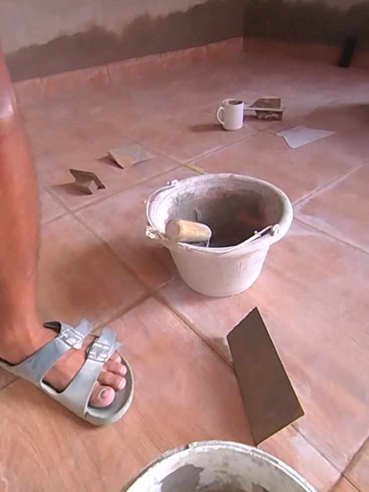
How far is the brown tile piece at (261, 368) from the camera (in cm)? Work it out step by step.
Endpoints: (234, 327), (280, 430)
Actual span ≈ 16.2 cm
Apparent span = sqrt((280 - 234)^2 + (430 - 327)^2) = 113 px
Focal length ≈ 320 px
Distance = focal length * actual span / apparent span = 320 * 16.2 / 113 = 45.9 cm
